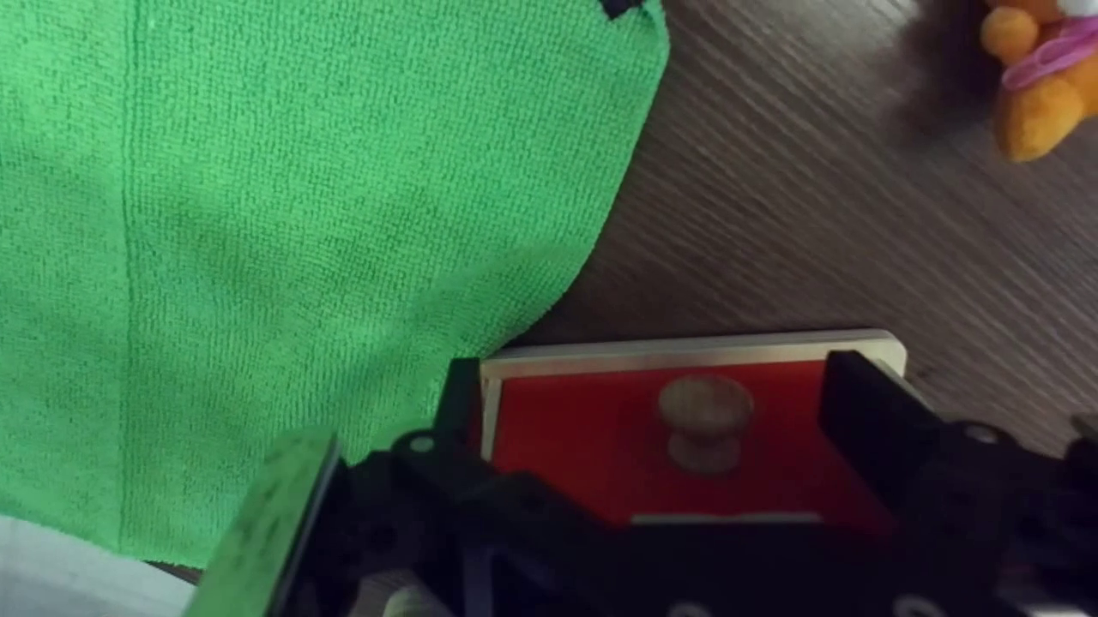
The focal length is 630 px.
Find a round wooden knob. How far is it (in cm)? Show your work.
Position in the image: (706, 411)
Endpoints: (663, 424), (749, 424)
Size in pixels = 749 - 663 = 86 px
Physical size ≈ 2.3 cm
Depth = focal length × physical size / size in pixels = 630 × 2.3 / 86 = 16.8 cm
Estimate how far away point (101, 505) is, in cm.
24.8
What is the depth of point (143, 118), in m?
0.19
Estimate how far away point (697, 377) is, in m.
0.19
